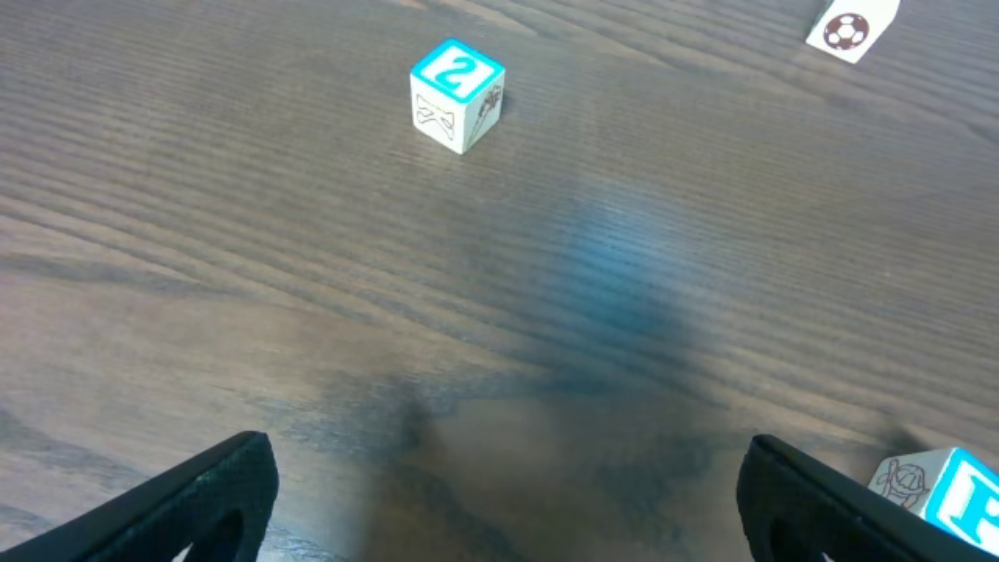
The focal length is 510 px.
Move the end effector until it points at the white cube at (x=456, y=78) — how far in each direction, sideways and vertical? left: 19 millimetres, up: 56 millimetres
How far ahead of the fingertips is the white cube at (x=456, y=78), measured along the gripper's pointing direction? ~151 millimetres
